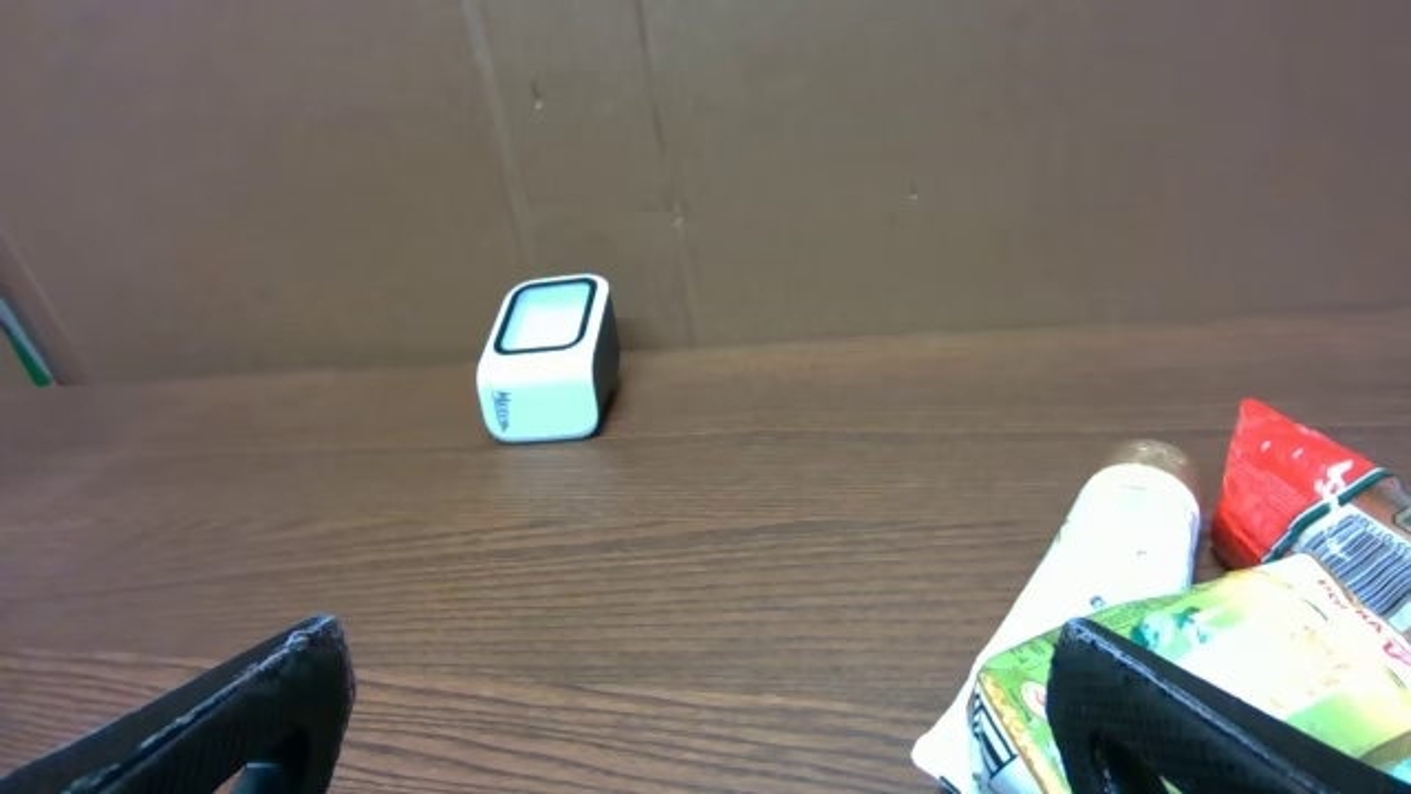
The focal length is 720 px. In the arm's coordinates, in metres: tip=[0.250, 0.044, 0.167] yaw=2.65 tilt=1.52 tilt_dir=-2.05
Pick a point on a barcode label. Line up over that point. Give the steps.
Barcode label: at (1354, 548)
Where the gripper would land: below the image
Offset right in the image ≈ 0.225 m
Offset up in the image ≈ 0.141 m
Image right, in the arm's axes = (cos(yaw), sin(yaw)) = (cos(2.65), sin(2.65)) = (-0.882, 0.472)
Image up, in the arm's axes = (-sin(yaw), cos(yaw)) = (-0.472, -0.882)
Move = offset right * image right + offset up * image up = 0.225 * (-0.882, 0.472) + 0.141 * (-0.472, -0.882) = (-0.265, -0.018) m
New position = tip + move = (0.250, 0.044) + (-0.265, -0.018) = (-0.015, 0.026) m
Distance to move = sqrt((-0.265)^2 + (-0.018)^2) = 0.266 m
Lined up before the move (within 0.02 m)? 0.266 >= 0.02, so no
